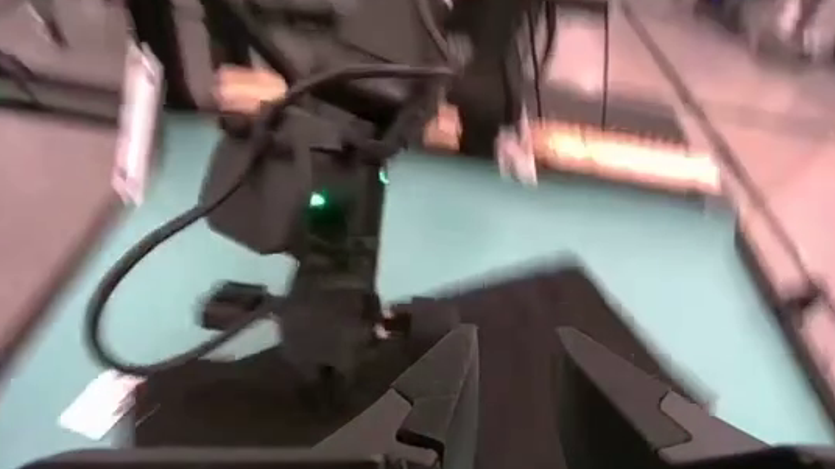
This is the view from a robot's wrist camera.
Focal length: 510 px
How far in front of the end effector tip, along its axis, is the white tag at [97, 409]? around 21.3 cm
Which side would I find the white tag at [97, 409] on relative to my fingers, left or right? left
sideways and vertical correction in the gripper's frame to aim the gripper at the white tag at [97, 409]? left: 28.6 cm and down: 17.8 cm
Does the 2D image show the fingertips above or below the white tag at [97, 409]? above
